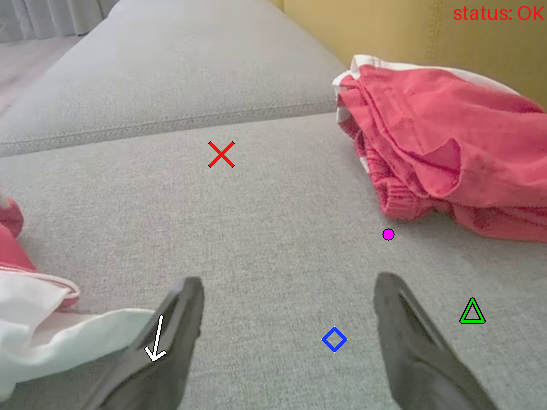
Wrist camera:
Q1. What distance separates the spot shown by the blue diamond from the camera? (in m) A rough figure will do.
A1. approx. 0.18 m

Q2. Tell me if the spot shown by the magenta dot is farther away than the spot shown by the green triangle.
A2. yes

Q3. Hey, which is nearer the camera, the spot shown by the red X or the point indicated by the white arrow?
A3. the point indicated by the white arrow

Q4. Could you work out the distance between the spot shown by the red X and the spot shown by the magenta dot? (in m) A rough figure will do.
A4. approx. 0.16 m

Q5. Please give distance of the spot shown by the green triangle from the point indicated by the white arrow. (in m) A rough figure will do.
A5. approx. 0.16 m

